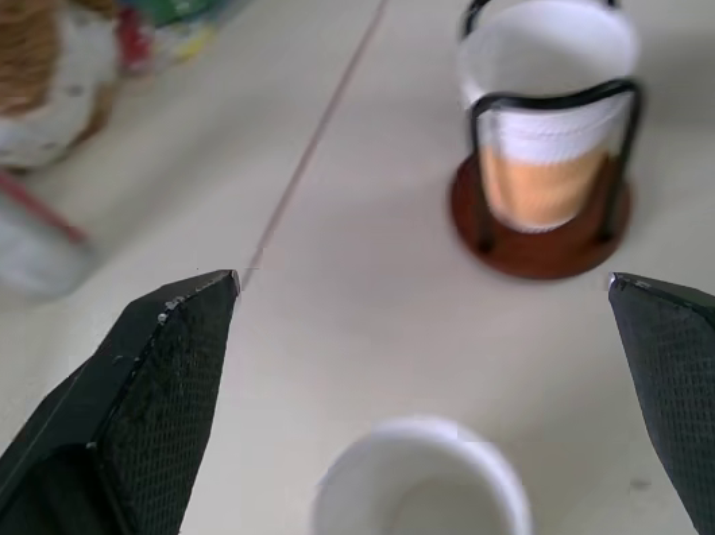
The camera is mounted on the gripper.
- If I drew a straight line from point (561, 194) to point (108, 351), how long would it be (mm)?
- 235 millimeters
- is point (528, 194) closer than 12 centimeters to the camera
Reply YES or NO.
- NO
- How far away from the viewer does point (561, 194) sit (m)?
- 0.257 meters
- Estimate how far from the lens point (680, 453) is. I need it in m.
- 0.078 meters
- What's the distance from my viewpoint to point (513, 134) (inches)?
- 8.6 inches
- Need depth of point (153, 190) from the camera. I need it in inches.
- 14.5 inches
